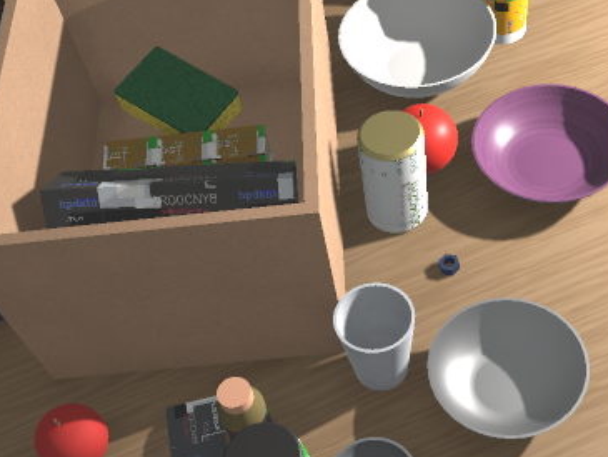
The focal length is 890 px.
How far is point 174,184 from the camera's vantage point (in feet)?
2.72

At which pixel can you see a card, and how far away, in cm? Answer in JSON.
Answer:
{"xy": [195, 442], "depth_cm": 84.0}

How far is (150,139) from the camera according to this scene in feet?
3.13

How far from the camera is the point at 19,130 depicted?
88.3 cm

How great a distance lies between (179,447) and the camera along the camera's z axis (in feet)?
2.75

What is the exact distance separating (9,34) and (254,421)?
0.44 meters

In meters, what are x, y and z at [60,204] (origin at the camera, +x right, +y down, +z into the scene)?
(-0.221, -0.020, 0.836)

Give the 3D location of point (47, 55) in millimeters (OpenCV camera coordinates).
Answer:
(-268, -178, 984)

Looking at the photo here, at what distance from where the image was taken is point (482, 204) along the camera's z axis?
96.6 cm

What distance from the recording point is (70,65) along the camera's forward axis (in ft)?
3.45

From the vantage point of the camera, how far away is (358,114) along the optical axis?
1.07 m

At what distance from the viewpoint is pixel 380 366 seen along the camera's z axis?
79.2 cm

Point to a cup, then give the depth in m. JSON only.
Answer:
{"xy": [375, 329], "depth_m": 0.854}

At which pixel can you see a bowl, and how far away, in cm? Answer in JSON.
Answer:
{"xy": [417, 37], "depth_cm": 113.1}
